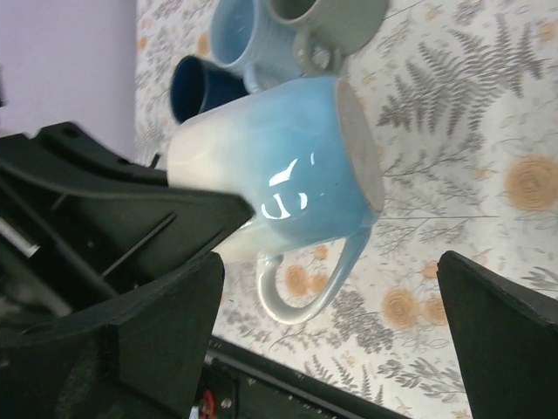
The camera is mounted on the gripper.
Relative to the gripper, the light blue cup at pixel 278,148 is on the left.
The forward distance from the fingertips along the approach axis to the grey cup at pixel 340,24 is 29.5 cm.
Lining my fingers up with the dark blue cup at pixel 207,86 takes a sideways move of 15.2 cm to the left.
The lateral offset of the grey cup at pixel 340,24 from the gripper fingertips is 0.8 cm to the right.
